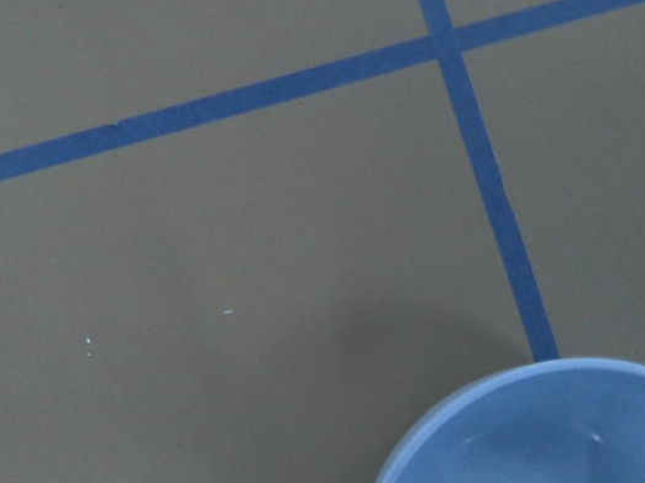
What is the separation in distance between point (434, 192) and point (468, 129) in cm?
2.9

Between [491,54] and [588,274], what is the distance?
94 millimetres

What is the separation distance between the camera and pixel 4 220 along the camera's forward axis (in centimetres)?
21.1

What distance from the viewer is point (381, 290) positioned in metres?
0.22

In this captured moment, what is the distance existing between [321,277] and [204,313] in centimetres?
4.6

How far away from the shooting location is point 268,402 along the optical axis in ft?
0.69

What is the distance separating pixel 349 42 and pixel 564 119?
3.52 inches

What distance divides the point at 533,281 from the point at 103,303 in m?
0.16

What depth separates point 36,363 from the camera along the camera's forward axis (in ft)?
0.68

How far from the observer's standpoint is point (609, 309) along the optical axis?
22.3 cm

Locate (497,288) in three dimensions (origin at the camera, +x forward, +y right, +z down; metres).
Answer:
(0.221, 0.067, 0.018)

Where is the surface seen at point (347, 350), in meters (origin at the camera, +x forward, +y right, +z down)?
(0.215, 0.010, 0.041)

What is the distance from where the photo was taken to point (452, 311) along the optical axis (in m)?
0.22

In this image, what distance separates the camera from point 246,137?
219mm

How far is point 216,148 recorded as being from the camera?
0.716 feet

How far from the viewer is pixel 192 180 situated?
0.711 ft

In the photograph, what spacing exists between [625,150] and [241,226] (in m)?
0.15

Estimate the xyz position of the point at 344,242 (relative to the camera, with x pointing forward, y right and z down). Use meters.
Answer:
(0.218, 0.008, 0.000)
